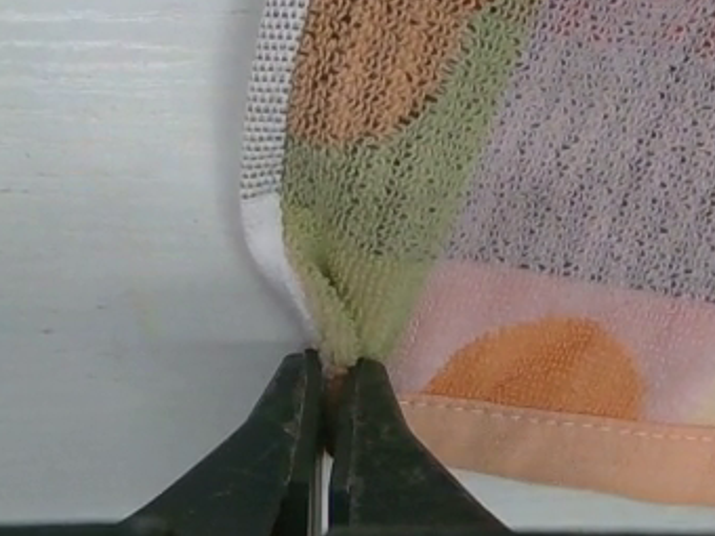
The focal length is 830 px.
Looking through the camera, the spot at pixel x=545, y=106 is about 13.1cm away.
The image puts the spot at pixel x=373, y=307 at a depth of 14.3cm.
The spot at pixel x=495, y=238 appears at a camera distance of 14.0cm.
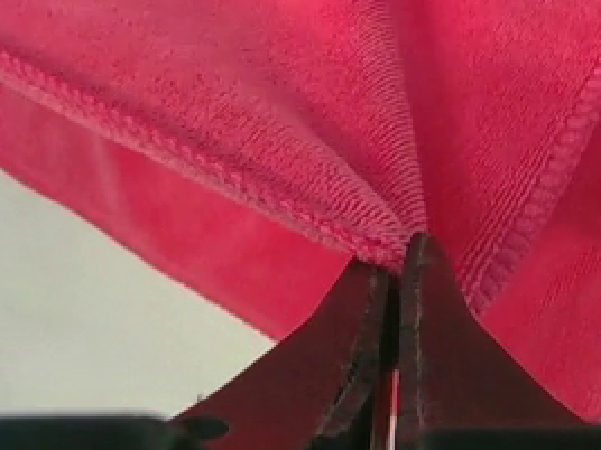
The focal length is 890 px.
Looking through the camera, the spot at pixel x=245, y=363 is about 31.3cm away.
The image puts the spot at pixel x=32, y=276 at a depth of 36.6cm.
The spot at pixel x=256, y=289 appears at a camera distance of 30.6cm.
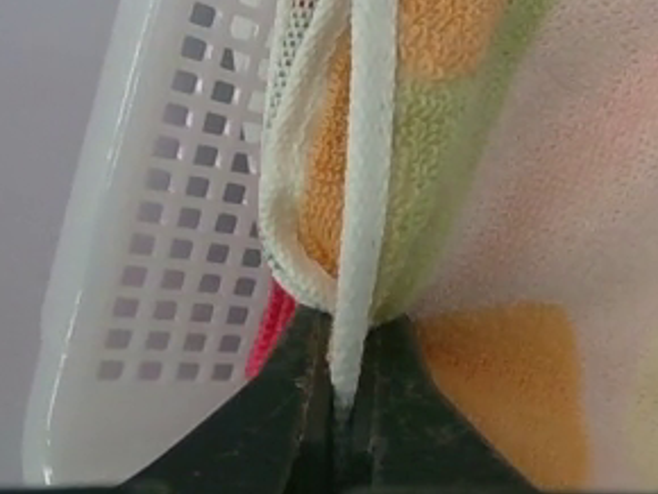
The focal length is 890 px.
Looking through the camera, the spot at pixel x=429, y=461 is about 8.2cm away.
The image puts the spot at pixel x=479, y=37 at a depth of 11.1cm.
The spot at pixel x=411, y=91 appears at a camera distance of 10.6cm.
